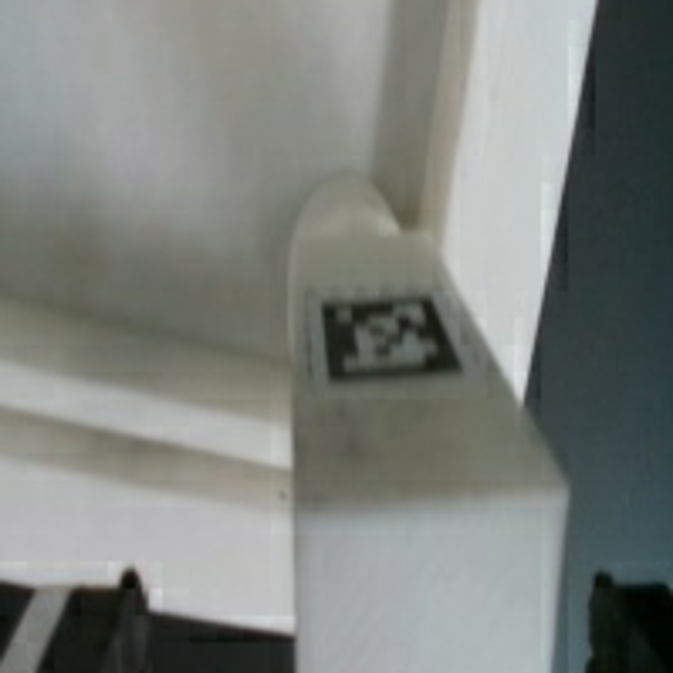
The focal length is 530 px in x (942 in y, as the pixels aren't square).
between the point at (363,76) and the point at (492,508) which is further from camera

Probably the point at (363,76).

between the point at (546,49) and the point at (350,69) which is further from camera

Probably the point at (350,69).

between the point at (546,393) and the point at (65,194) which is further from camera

Probably the point at (546,393).

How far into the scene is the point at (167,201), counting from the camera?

I'd estimate 5.7in.

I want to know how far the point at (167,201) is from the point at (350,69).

approx 2.1in

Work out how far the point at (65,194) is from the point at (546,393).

My estimate is 5.7in.

